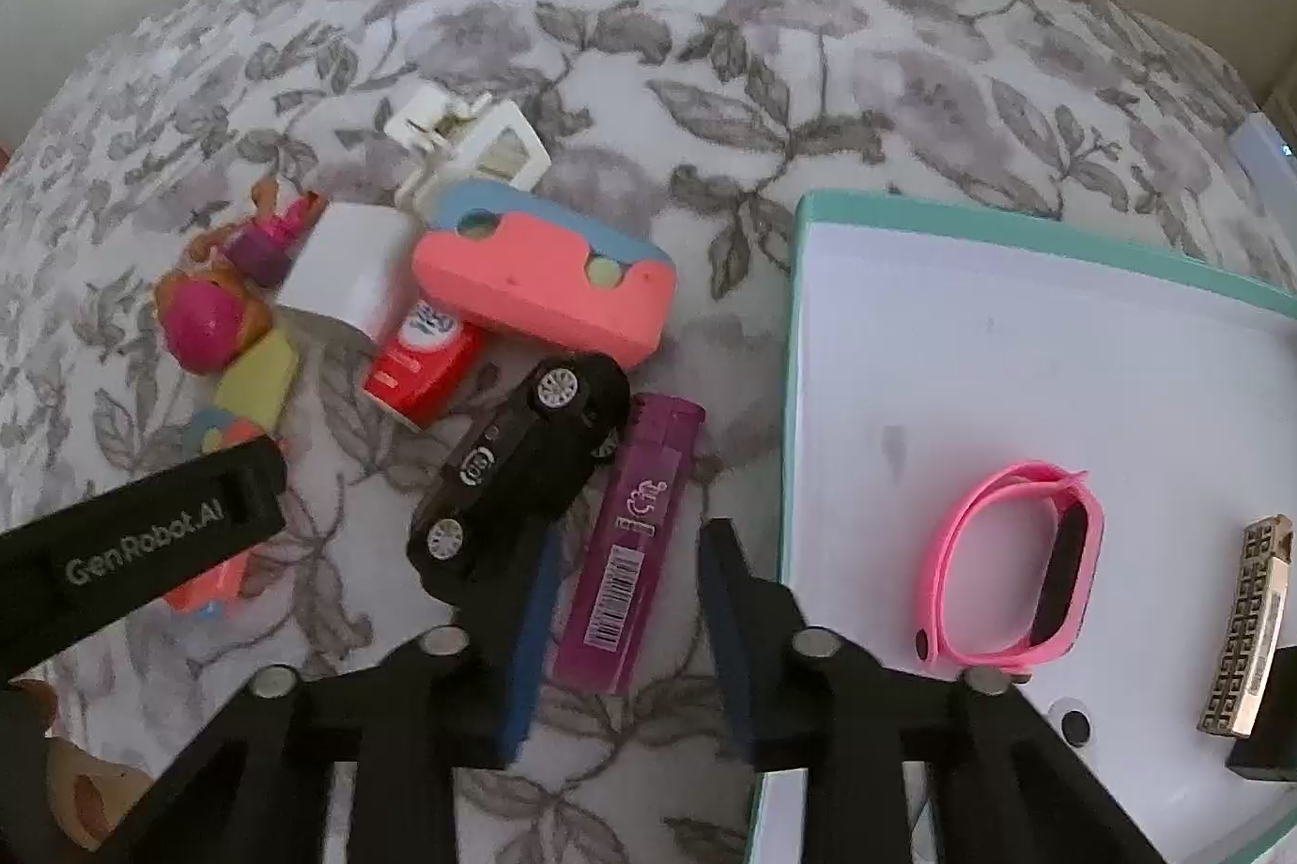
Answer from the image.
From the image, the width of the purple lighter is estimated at 0.019m.
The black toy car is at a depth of 0.134m.
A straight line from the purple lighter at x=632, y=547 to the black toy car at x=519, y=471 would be 0.034m long.
